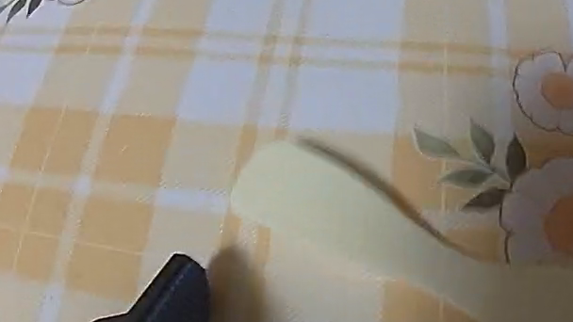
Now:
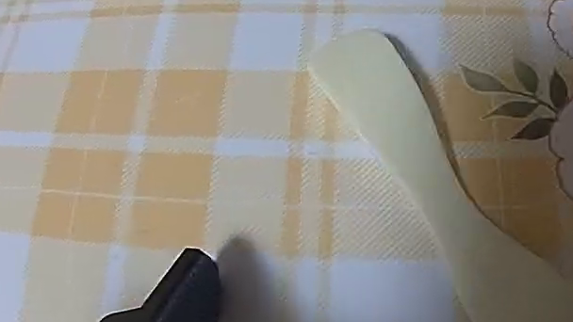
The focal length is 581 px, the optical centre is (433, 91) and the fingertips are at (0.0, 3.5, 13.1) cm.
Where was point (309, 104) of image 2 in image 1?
[251, 160]
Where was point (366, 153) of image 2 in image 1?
[305, 215]
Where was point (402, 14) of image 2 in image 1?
[359, 69]
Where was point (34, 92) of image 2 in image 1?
out of view
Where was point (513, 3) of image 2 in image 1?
[477, 61]
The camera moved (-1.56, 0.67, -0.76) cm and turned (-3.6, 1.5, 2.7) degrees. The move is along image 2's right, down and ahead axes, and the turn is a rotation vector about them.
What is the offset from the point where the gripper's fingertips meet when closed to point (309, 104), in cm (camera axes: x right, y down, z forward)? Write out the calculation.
Same point in image 1: (251, 160)
Lens distortion: small
Corrected for the turn = (251, 160) rotated by (3.6, -1.5, -2.7) degrees = (238, 133)
Disparity in x = 238 − 309 = -71 px
Pixels from centre = 238 − 433 = -195 px
Depth = (focal length × move right − pixels from centre × move ahead) / disparity = (581 × (-1.56) − (-195) × (-0.76)) / (-71) = (-906.36 − 148.2) / (-71) = -1054.56 / (-71) = 14.9 cm
Right of the camera = (x − centre x) × depth / focal length = (309 − 433) × 14.9 / 581 = -3.2 cm
Down from the camera = (y − centre y) × depth / focal length = (104 − 91) × 14.9 / 581 = 0.3 cm
Offset = (right, down, depth) − fingertips = (-3.2, 0.3, 14.9) − (0.0, 3.5, 13.1) = (-3.2, -3.2, 1.8) cm
If I closed now, would that point be between the fingertips? no
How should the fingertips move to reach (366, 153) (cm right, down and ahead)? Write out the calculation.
Same point in image 1: (305, 215)
Lens distortion: small
Corrected for the turn = (305, 215) rotated by (3.6, -1.5, -2.7) degrees = (296, 184)
Disparity in x = 296 − 366 = -70 px
Pixels from centre = 296 − 433 = -137 px
Depth = (focal length × move right − pixels from centre × move ahead) / disparity = (581 × (-1.56) − (-137) × (-0.76)) / (-70) = (-906.36 − 104.12) / (-70) = -1010.48 / (-70) = 14.4 cm
Right of the camera = (x − centre x) × depth / focal length = (366 − 433) × 14.4 / 581 = -1.7 cm
Down from the camera = (y − centre y) × depth / focal length = (153 − 91) × 14.4 / 581 = 1.5 cm
Offset = (right, down, depth) − fingertips = (-1.7, 1.5, 14.4) − (0.0, 3.5, 13.1) = (-1.7, -2.0, 1.3) cm
If I closed now, would that point be between the fingertips? no
